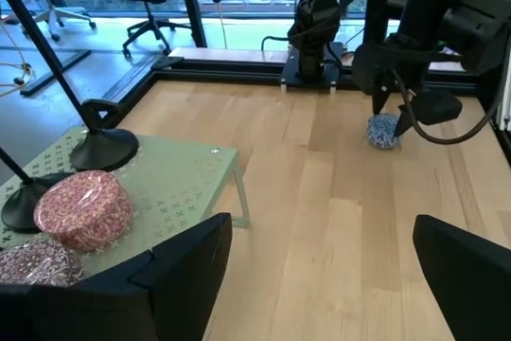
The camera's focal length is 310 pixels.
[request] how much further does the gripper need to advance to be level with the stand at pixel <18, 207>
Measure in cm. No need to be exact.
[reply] 15
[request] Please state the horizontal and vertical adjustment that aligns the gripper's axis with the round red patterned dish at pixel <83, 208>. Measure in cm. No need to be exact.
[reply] left: 17 and down: 5
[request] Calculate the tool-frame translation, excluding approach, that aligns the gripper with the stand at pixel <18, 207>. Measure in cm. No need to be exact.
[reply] left: 26 and down: 7
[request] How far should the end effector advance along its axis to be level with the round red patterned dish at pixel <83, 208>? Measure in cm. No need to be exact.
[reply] 11
